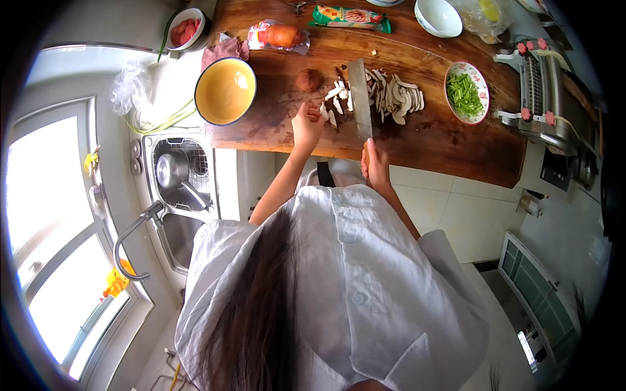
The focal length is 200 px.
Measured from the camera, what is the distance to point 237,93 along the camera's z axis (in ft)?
1.48

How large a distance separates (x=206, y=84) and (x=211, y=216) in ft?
1.53

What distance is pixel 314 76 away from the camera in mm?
427

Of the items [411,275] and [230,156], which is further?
[230,156]

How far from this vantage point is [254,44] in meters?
0.41

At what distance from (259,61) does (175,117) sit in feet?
1.14

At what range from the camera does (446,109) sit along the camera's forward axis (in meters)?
0.44

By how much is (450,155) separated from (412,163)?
135 mm

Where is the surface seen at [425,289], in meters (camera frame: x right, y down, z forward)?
(0.118, 0.101, 0.164)

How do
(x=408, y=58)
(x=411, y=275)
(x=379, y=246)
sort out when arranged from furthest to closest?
(x=408, y=58)
(x=379, y=246)
(x=411, y=275)

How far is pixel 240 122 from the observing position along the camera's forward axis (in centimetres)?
49.8

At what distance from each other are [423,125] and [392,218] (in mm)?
368

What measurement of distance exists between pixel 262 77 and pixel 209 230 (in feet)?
1.31

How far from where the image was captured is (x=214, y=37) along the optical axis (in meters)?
0.40

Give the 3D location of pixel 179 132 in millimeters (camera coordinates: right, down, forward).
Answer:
(-460, -205, 564)

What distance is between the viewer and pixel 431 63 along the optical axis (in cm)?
39.7

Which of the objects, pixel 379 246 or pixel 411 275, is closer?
pixel 411 275

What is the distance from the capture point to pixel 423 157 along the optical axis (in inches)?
19.37

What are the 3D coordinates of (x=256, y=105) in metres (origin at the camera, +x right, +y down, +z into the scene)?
(-0.145, -0.226, 0.480)

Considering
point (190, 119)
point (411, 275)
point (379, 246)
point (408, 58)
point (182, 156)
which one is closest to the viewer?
point (411, 275)

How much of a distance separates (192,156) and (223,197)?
0.25 m

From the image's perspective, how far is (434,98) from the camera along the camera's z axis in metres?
0.43

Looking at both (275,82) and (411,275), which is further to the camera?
(275,82)
